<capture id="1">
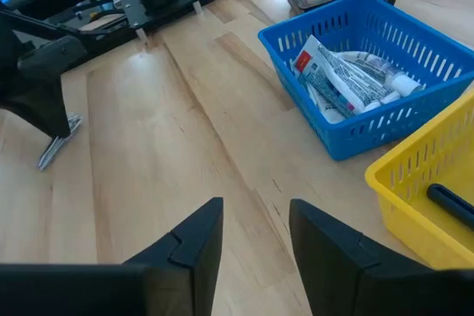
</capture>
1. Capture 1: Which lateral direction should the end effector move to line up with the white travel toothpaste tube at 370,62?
Right
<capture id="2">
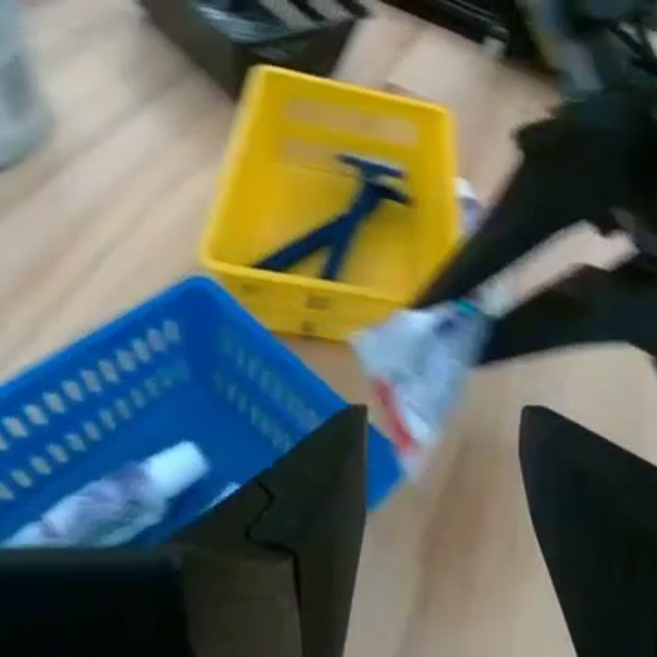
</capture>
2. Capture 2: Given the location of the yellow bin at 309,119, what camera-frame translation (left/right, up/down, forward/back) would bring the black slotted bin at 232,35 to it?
Right by 4.7 cm; down by 5.3 cm; back by 0.7 cm
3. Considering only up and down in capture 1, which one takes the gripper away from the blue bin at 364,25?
Down
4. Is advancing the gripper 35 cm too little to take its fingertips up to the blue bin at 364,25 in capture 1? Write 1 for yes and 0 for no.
0
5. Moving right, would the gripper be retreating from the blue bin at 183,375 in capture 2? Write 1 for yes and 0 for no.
1
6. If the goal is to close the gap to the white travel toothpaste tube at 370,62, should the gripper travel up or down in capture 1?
Up
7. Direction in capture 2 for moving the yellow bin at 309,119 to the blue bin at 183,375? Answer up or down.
Down
